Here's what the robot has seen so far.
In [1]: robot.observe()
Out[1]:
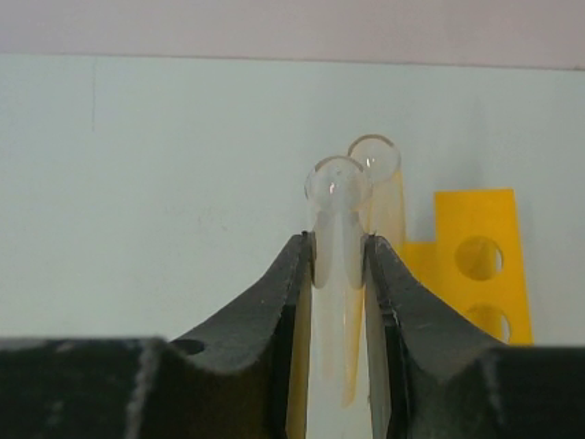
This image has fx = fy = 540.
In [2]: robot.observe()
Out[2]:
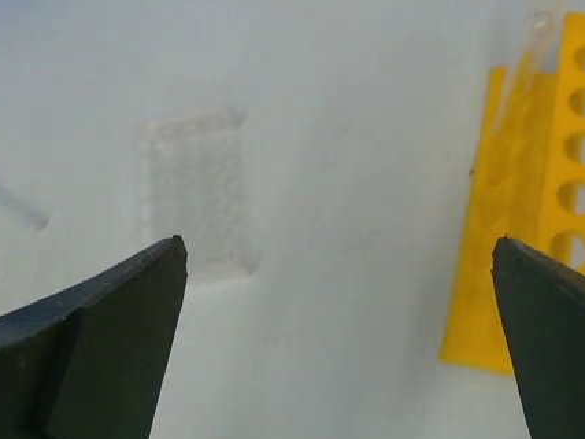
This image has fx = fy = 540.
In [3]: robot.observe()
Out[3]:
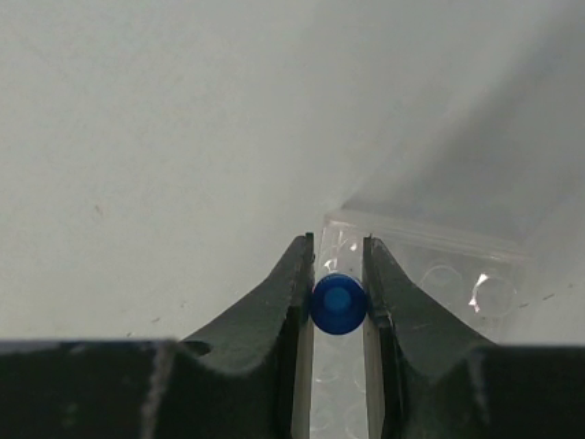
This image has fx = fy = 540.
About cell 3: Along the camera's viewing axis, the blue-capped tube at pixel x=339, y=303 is 4.3 in out.
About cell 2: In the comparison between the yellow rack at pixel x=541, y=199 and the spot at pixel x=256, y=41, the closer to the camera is the yellow rack at pixel x=541, y=199.
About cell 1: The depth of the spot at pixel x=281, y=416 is 2.8 in.
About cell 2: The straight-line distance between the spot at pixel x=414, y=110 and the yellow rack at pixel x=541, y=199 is 6.3 in.
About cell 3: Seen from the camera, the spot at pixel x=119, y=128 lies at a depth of 9.9 in.
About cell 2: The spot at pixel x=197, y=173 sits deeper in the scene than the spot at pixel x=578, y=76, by 5.4 in.
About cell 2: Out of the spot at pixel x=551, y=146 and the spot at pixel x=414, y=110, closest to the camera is the spot at pixel x=551, y=146.
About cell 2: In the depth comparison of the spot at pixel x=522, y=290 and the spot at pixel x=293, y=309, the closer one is the spot at pixel x=522, y=290.
